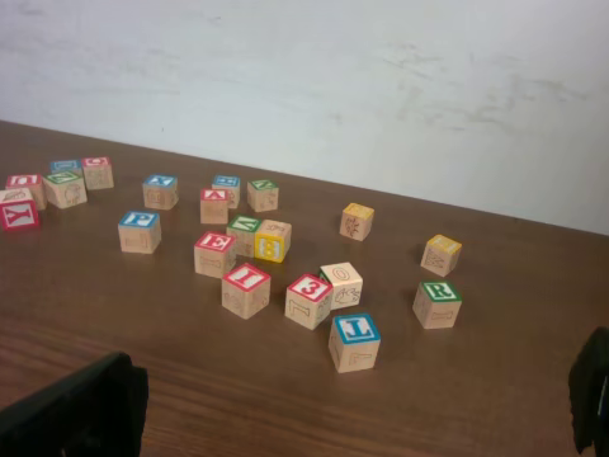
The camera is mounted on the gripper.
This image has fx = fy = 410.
range delta pixel (146,175) minus pixel (582,340) (mm):
217
pixel (141,50) depth value (mm):
604
depth at pixel (505,434) (mm):
278
distance from camera to pixel (401,217) (mm):
556
